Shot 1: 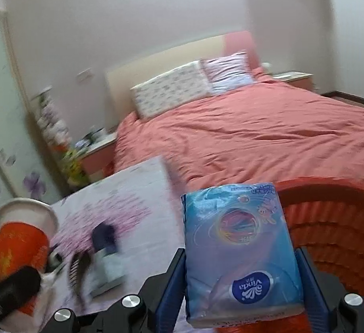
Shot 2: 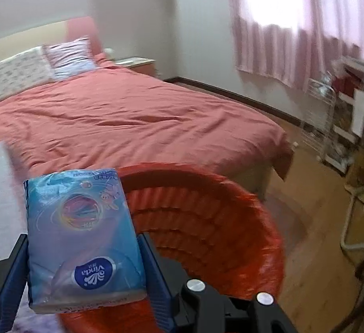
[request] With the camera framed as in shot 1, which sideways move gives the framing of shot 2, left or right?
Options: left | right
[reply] right
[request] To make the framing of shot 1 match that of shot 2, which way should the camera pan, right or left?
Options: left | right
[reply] right
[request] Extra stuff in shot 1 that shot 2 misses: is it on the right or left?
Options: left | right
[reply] left
